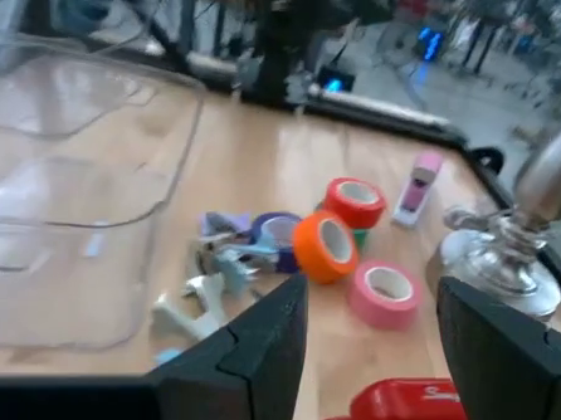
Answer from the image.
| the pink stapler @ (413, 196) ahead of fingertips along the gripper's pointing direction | 36.8 centimetres |
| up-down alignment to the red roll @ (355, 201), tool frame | down 6.5 centimetres |
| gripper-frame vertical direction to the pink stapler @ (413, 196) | down |
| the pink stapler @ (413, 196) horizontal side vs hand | right |
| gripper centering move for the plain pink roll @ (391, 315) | right 3.3 centimetres / down 13.0 centimetres |
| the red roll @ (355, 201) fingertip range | 30.0 centimetres |
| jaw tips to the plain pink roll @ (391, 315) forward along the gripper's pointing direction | 19.0 centimetres |
